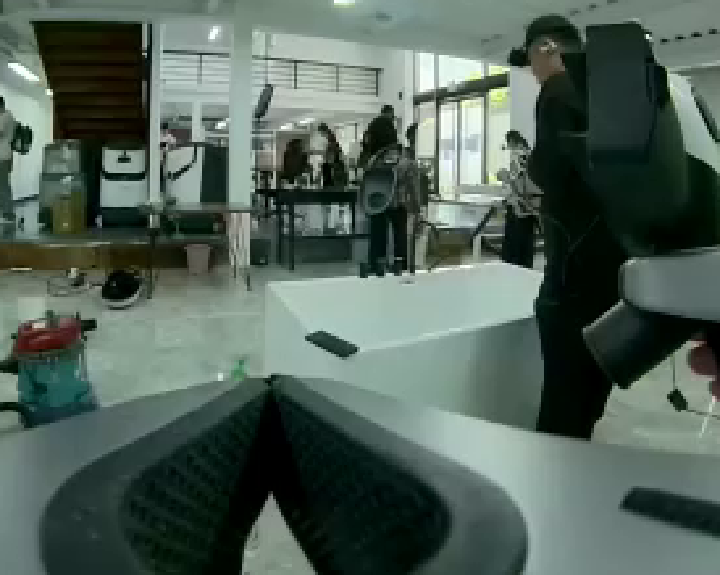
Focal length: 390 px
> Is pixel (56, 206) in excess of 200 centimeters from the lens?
Yes
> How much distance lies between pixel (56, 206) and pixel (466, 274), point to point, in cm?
About 422.6 centimeters
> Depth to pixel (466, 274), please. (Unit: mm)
About 2175 millimeters
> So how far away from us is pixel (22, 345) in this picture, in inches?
About 50.5 inches
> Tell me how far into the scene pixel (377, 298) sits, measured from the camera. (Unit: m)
About 1.759 meters
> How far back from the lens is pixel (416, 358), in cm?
About 138.9 centimeters
